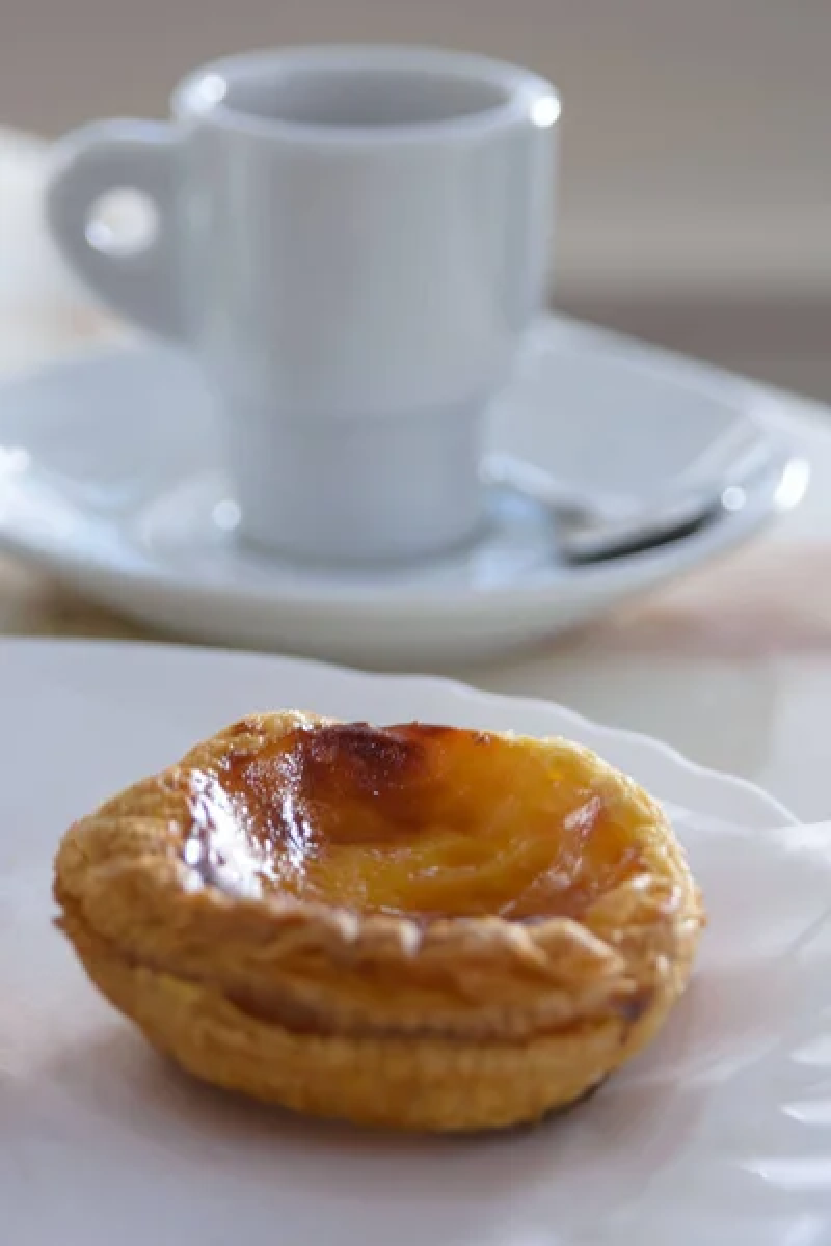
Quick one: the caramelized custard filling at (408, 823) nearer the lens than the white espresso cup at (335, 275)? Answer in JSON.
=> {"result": true}
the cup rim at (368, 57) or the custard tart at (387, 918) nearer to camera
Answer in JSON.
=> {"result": "custard tart"}
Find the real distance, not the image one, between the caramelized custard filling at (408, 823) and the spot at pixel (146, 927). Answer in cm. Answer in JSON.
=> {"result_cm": 3.7}
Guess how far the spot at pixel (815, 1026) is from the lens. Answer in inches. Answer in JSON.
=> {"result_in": 12.6}
